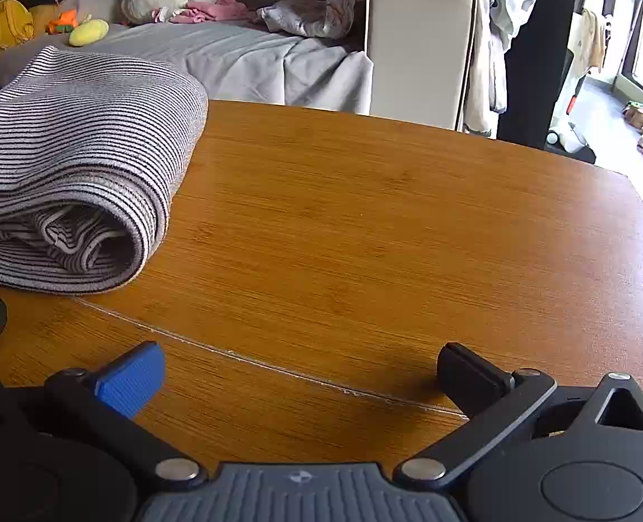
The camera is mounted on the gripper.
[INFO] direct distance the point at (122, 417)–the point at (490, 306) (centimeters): 16.1
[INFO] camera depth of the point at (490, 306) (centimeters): 18.1
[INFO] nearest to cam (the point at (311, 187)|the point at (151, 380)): point at (151, 380)
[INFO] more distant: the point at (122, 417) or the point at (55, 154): point at (55, 154)
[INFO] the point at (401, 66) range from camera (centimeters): 83.5
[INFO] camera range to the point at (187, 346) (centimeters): 15.8
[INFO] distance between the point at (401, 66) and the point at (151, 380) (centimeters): 88.4
